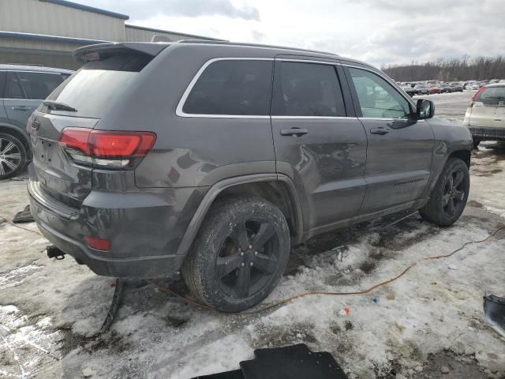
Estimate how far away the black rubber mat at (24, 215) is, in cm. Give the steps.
Edges: (12, 221), (32, 215)
Actual span ≈ 24.4 cm
Apparent span = √((32 − 12)² + (221 − 215)²) = 21 px
Focal length ≈ 370 px
Depth = focal length × actual span ÷ apparent span = 370 × 24.4 ÷ 21 = 429.9 cm
